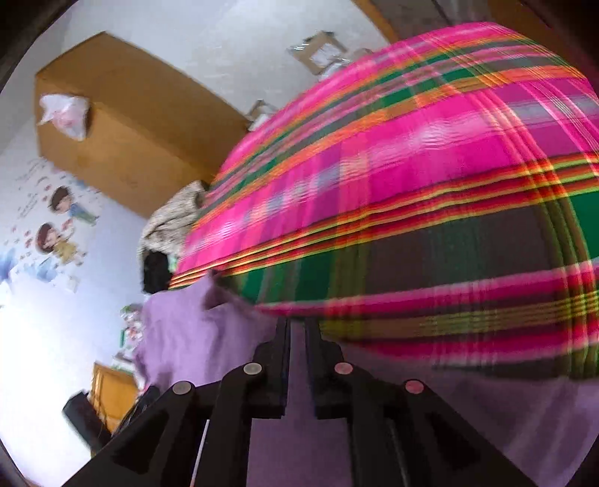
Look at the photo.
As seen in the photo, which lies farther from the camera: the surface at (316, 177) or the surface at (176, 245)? the surface at (176, 245)
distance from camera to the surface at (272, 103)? ~111.4 centimeters
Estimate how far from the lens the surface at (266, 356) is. ~9.4 centimeters
